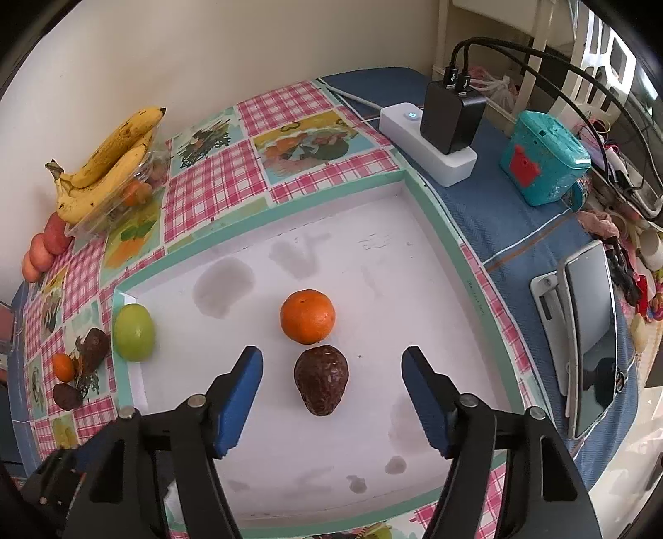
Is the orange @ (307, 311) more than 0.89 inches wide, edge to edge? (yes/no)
Yes.
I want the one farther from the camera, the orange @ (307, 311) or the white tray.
white tray
